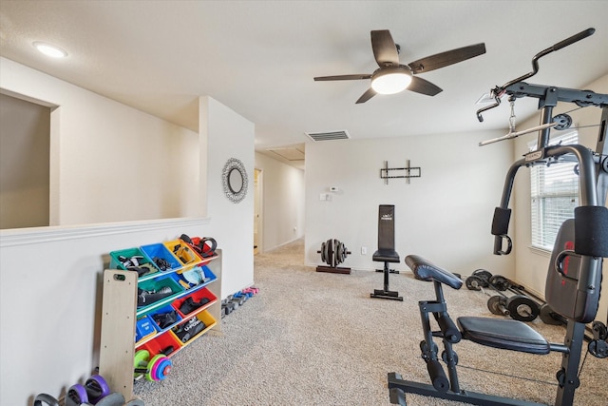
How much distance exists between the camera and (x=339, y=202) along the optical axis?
185 inches

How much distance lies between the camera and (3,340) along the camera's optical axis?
51.1 inches

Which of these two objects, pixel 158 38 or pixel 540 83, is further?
pixel 540 83

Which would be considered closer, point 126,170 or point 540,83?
point 540,83

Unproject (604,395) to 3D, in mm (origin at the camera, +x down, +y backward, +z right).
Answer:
(1241, -1582, 1945)

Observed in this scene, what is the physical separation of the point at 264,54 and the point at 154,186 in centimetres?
247

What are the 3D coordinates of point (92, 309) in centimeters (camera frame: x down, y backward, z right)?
(75, -172, -148)

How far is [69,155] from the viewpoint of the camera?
8.05ft

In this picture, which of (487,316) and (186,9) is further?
(487,316)

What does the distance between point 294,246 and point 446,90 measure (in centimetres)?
526

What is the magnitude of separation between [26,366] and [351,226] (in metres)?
4.12

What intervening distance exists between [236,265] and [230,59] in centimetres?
239

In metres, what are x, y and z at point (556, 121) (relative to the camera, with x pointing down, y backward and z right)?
(-0.51, -1.52, 1.57)

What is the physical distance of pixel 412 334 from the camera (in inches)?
91.4

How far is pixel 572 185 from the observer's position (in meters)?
2.73

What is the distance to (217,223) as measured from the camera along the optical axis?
2.96m

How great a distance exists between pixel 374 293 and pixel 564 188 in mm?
2527

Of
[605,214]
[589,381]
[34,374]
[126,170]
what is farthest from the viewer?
[126,170]

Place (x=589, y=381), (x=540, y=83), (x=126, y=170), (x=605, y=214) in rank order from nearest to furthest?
(x=605, y=214), (x=589, y=381), (x=540, y=83), (x=126, y=170)

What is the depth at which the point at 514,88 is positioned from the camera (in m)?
1.57

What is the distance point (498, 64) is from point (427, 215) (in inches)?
106

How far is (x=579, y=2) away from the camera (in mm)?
1430

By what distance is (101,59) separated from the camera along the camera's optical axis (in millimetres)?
2020
